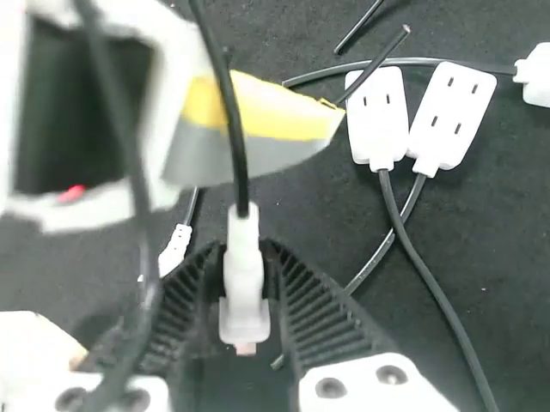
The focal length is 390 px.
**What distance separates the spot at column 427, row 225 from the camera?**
206 millimetres

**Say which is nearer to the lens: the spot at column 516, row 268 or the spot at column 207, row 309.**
The spot at column 207, row 309

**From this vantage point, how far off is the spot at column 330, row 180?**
220 millimetres

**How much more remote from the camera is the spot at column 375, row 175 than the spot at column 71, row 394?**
144 millimetres

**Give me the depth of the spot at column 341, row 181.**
219 millimetres

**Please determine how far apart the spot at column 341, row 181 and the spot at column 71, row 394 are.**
172 millimetres

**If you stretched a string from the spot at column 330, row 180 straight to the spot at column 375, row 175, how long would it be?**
25 millimetres

